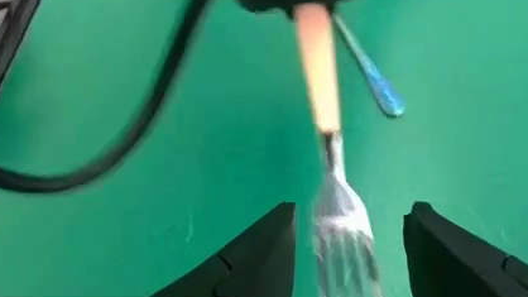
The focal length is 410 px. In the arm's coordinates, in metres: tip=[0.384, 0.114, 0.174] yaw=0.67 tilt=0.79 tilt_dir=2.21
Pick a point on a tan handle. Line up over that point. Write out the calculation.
Tan handle: pixel (325, 123)
Spot straight below the gripper: (318, 292)
Offset right in the picture ≈ -0.001 m
Offset up in the picture ≈ 0.076 m
Picture right, in the arm's axes = (cos(yaw), sin(yaw)) = (cos(0.67), sin(0.67)) = (0.784, 0.621)
Picture up, in the arm's axes = (-sin(yaw), cos(yaw)) = (-0.621, 0.784)
Move = offset right · picture right + offset up · picture up = -0.001 · (0.784, 0.621) + 0.076 · (-0.621, 0.784) = (-0.048, 0.059) m
New position = tip + move = (0.384, 0.114) + (-0.048, 0.059) = (0.336, 0.173) m
Length of the move = √((-0.048)² + 0.059²) = 0.076 m
Lined up already (within 0.02 m)? 0.076 ≥ 0.02, so no
